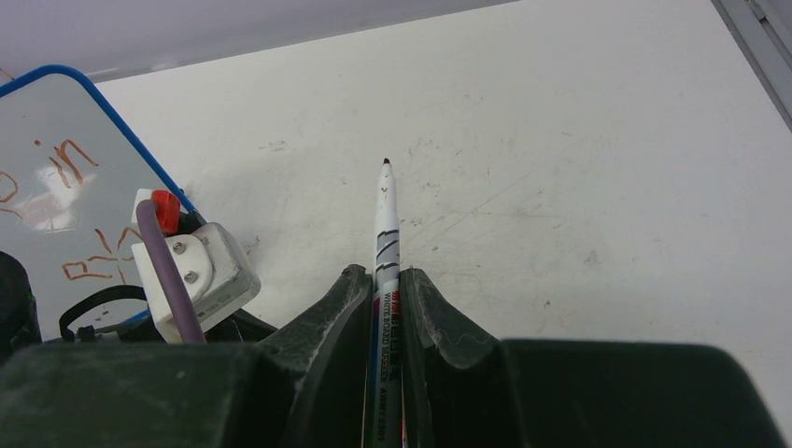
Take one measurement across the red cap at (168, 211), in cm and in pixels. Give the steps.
Physical span ≈ 2.1 cm
Endpoints: (162, 190), (174, 232)
Apparent span = √((174 - 162)² + (232 - 190)²) = 44 px
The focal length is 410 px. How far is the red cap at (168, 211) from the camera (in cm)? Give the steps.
Distance = focal length × physical span / apparent span = 410 × 2.1 / 44 = 19.6 cm
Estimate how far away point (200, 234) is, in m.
0.199
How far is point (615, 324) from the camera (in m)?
0.303
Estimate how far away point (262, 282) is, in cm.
40.0
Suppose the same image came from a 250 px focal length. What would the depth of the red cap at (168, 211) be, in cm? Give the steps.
Distance = focal length × physical span / apparent span = 250 × 2.1 / 44 = 11.9 cm
